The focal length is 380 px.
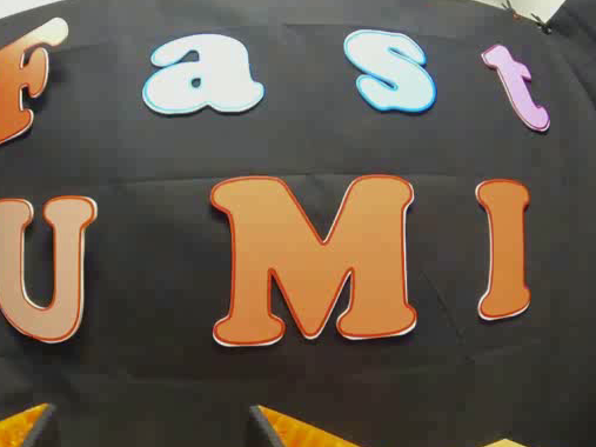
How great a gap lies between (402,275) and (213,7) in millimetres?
772

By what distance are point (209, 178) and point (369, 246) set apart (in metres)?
0.325

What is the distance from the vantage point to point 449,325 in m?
0.696

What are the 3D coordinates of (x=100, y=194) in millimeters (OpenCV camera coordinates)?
(-357, -66, 619)

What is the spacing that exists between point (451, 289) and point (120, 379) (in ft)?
2.196

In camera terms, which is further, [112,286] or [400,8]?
[400,8]

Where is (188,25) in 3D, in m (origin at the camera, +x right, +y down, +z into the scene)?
(-0.201, -0.520, 0.731)

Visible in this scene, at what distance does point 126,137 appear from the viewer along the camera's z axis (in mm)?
649

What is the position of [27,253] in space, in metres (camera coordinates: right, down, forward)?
(-0.508, 0.061, 0.578)

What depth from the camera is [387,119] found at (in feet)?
2.436

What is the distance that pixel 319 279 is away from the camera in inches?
26.14

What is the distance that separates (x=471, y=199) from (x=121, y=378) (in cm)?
78.7

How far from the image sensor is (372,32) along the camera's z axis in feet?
2.540

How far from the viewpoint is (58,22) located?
679 millimetres

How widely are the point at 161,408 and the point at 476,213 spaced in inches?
29.53

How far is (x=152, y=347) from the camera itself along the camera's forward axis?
60.6cm

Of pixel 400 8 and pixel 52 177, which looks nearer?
pixel 52 177

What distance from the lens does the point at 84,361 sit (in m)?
0.574

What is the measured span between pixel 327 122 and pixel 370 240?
0.269 meters

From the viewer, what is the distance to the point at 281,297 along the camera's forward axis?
653 mm
